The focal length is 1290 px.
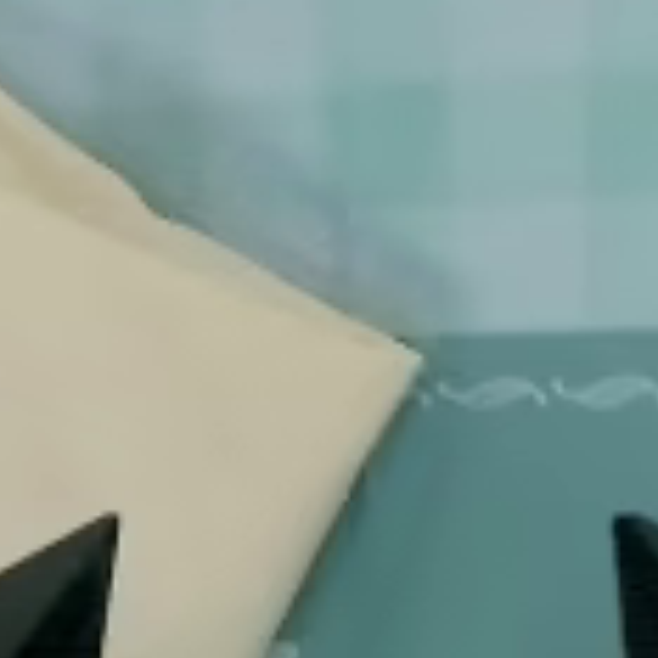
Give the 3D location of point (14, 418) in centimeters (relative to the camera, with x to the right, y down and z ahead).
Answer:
(-9.5, 2.7, 39.2)

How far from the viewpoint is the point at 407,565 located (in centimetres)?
41.5

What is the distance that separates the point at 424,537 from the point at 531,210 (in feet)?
0.359

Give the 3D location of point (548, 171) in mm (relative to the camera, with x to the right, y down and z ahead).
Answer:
(66, -47, 386)

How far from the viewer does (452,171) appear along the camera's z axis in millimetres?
396

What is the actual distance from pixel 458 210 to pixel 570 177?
0.036 meters

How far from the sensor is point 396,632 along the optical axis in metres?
0.421

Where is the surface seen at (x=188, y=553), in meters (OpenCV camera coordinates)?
(-0.041, 0.066, 0.382)

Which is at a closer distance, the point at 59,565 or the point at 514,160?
the point at 59,565

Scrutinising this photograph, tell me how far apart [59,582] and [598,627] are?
0.262m

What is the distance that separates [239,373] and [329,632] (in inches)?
4.15

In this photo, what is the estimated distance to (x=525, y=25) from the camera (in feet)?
1.253

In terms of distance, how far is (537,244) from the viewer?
0.389 metres

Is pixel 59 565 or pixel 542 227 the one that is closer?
pixel 59 565

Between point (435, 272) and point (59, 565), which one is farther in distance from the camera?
point (435, 272)

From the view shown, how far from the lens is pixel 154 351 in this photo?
1.253 feet

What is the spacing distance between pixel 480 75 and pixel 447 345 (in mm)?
84

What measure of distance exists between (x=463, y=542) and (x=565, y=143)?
0.421 ft

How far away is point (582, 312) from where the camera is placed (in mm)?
387

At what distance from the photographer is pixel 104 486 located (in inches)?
15.21

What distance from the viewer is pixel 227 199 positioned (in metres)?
0.424
